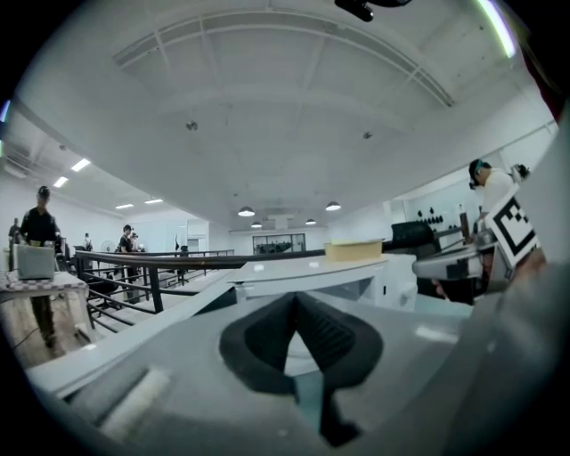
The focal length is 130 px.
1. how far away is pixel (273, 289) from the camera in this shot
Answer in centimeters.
24.3 cm.
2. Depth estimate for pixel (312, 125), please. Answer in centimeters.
233.8 cm.
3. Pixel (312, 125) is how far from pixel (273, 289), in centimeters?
307.5 cm.
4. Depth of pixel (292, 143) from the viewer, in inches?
109.4 in.
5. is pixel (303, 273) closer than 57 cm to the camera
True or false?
True.
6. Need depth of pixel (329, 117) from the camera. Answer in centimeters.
214.8 cm.
